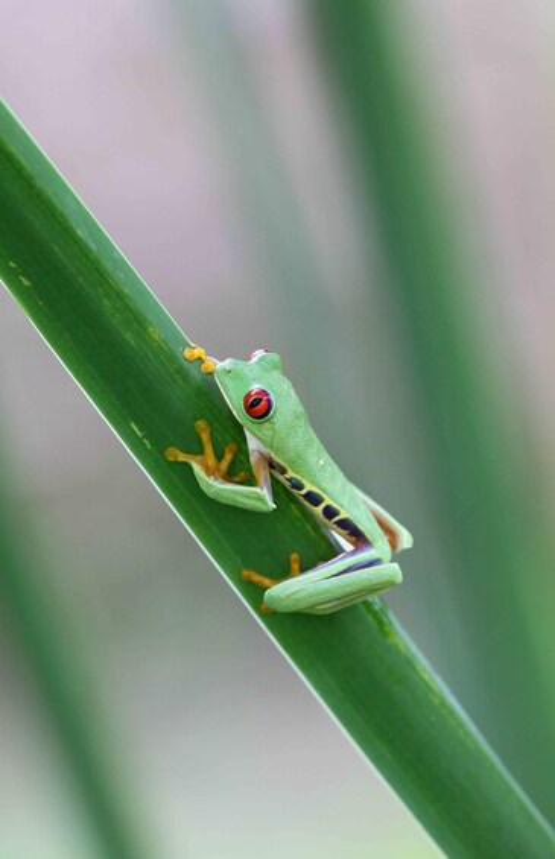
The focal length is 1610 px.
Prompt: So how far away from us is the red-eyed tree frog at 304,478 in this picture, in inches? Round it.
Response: 10 inches

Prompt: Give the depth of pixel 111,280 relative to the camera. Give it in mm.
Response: 200 millimetres

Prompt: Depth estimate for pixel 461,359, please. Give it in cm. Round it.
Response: 27 centimetres

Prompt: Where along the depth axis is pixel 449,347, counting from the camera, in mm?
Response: 264 millimetres

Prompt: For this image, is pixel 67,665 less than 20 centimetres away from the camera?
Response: no

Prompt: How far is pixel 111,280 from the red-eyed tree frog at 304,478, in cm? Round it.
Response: 7 centimetres

